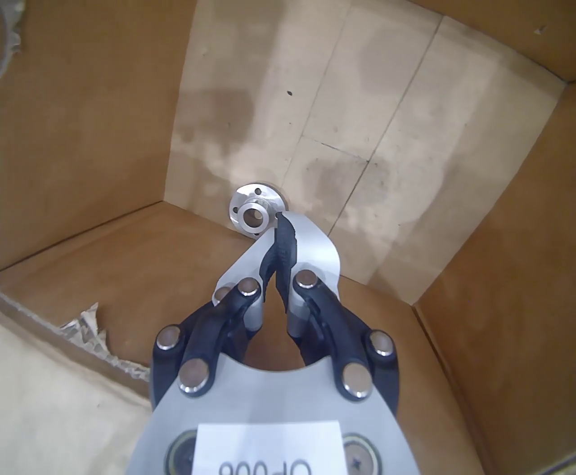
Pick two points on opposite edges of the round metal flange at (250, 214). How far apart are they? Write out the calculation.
True size ~ 5.5 cm
Endpoints: (238, 231), (271, 187)
Size in pixels = sqrt((271 - 238)**2 + (231 - 187)**2) = 55 px
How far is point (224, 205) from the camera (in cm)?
21.8
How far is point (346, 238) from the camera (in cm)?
21.0
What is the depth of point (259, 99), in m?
0.177
